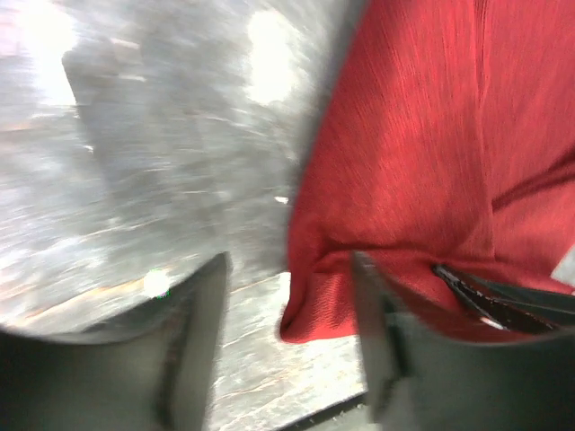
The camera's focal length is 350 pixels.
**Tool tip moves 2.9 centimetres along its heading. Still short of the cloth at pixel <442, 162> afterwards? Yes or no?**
yes

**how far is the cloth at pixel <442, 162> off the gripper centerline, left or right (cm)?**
right 7.7 centimetres

